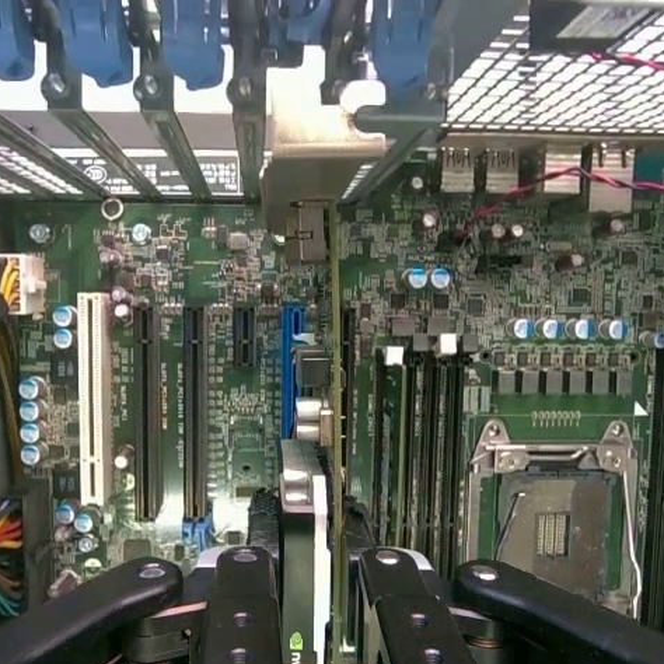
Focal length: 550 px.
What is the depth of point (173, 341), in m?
0.23
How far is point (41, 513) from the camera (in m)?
0.22
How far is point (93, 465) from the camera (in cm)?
22.2
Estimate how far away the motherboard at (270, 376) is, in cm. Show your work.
Physical span ≈ 27.4 cm
Edge pixels: (22, 361), (654, 401)
Span in pixels = √((654 - 22)² + (401 - 361)²) = 633 px
Distance = focal length · physical span / span in pixels = 550 · 27.4 / 633 = 23.8 cm
